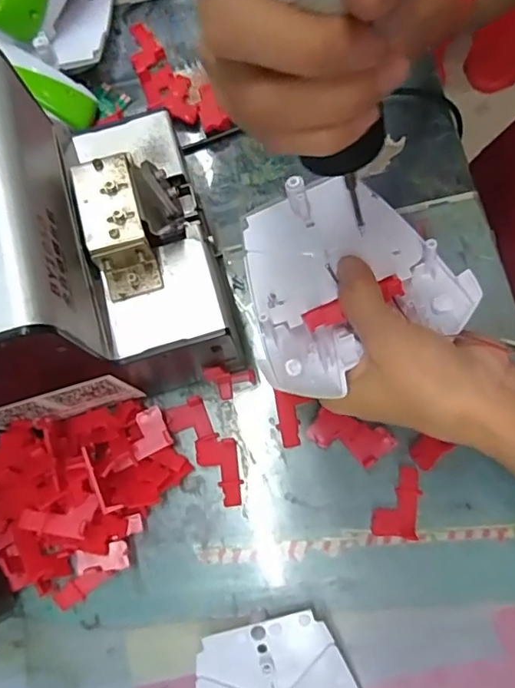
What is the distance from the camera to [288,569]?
0.290 metres

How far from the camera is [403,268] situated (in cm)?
26.1

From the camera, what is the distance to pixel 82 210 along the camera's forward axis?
238mm

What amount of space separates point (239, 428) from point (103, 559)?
0.325 ft

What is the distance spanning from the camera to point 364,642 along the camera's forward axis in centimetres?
28.2

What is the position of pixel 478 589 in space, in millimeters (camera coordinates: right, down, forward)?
(116, 128, 285)

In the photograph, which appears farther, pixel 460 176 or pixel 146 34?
pixel 146 34

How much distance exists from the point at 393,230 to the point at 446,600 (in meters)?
0.193

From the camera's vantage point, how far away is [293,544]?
0.294 m

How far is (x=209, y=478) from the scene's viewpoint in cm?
30.7

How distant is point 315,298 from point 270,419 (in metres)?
0.084

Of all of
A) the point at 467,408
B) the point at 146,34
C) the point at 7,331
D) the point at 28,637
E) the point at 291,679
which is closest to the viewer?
the point at 7,331

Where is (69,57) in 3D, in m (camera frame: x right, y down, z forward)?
(-0.125, -0.190, 0.361)

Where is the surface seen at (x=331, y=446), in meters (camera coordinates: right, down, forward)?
(0.041, 0.058, 0.306)

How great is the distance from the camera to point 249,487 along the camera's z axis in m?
0.305

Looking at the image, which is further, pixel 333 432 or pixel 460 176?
pixel 460 176

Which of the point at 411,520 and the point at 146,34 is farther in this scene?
the point at 146,34

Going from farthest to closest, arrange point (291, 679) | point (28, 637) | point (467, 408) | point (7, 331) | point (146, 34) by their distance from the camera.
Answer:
point (146, 34)
point (28, 637)
point (291, 679)
point (467, 408)
point (7, 331)

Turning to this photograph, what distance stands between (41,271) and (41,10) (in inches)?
9.68

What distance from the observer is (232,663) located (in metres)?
0.268

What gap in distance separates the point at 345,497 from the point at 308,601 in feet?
0.185

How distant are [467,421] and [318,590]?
0.423 feet

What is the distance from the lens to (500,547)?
0.286 metres
